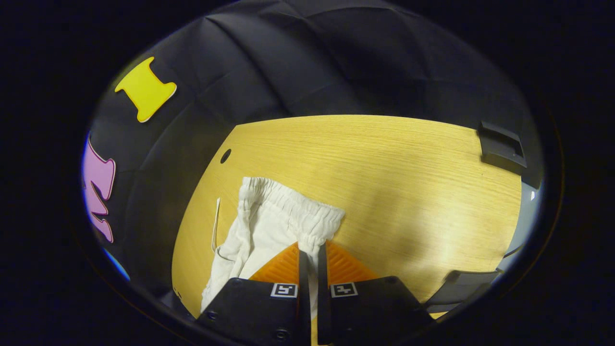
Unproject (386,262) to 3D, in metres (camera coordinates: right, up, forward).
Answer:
(0.070, -0.087, 0.106)

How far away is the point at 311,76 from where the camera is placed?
0.439 metres

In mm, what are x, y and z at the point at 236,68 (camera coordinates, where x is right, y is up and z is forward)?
(-258, 439, 373)

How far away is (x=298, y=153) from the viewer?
0.243 meters

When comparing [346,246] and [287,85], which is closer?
[346,246]

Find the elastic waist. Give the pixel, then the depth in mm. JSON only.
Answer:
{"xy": [292, 203], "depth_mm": 177}

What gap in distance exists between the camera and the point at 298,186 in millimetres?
207

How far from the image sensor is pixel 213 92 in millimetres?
367

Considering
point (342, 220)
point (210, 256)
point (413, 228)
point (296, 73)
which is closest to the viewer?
point (413, 228)

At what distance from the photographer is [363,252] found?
0.122m

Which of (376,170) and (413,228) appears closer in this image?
(413,228)

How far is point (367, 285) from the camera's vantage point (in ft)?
0.188

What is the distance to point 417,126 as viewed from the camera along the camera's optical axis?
6.14 inches

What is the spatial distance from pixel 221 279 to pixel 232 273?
3.7 cm

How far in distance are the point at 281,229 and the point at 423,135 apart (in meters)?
0.219

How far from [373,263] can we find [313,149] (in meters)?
0.188

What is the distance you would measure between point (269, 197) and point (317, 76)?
50.0 cm

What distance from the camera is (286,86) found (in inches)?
19.23
